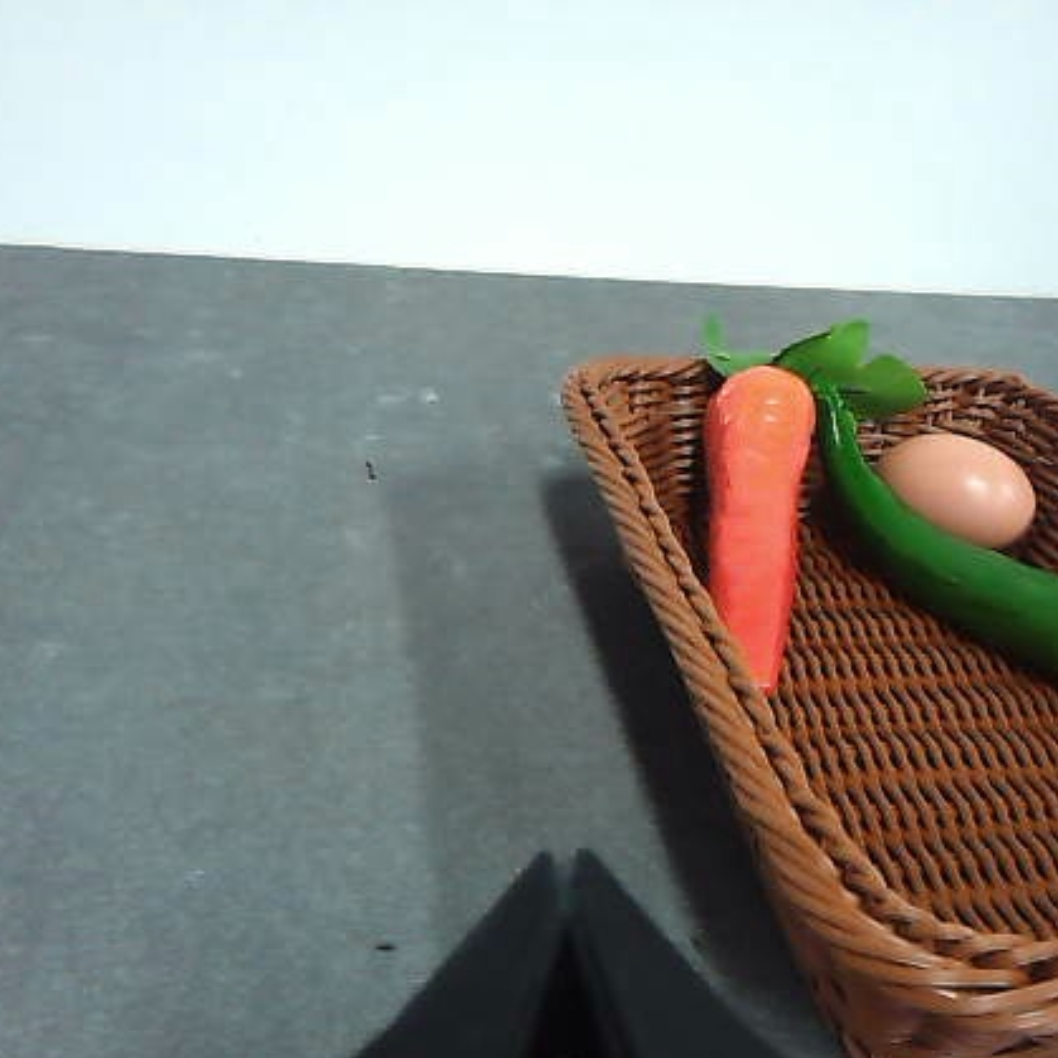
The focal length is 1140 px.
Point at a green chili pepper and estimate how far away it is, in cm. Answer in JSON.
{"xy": [988, 589], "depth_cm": 37.2}
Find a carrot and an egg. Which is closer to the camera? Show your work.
Carrot: pixel (758, 511), depth: about 36.7 cm
Egg: pixel (958, 486), depth: about 41.1 cm
Depths: 36.7 < 41.1
Closer to the camera: carrot
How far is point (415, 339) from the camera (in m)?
0.608
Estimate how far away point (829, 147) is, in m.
0.712
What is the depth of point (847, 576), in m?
0.412
